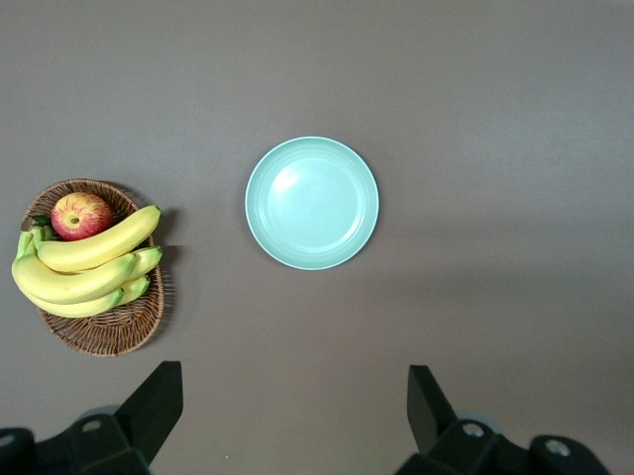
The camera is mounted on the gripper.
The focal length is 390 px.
- 20 inches wide hole, the plate at pixel 311,200 pass or not
True or false?
- true
